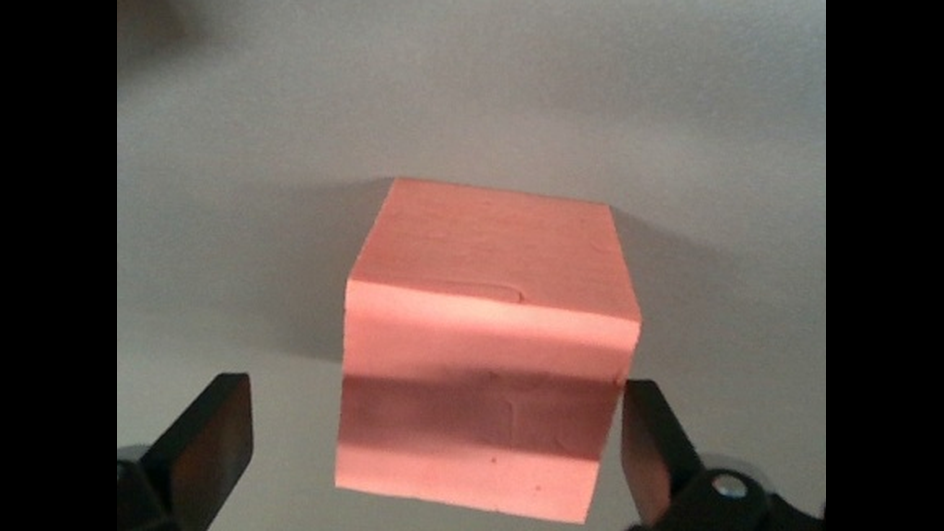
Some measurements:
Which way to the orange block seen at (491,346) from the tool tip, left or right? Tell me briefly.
Looks like right.
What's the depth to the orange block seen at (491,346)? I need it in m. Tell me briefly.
That's 0.131 meters.
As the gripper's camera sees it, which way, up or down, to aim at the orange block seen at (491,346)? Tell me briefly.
Camera frame says up.
